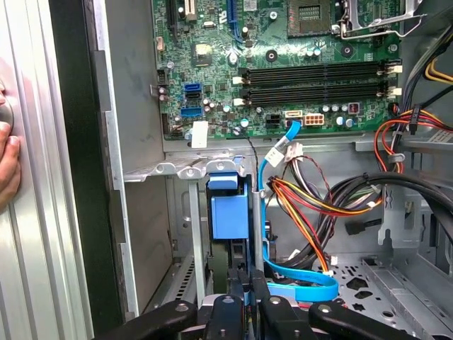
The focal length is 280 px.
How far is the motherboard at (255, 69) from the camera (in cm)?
27.3
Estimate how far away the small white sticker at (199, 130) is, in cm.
25.8
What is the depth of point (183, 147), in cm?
31.5
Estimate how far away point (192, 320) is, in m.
0.10
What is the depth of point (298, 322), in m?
0.09
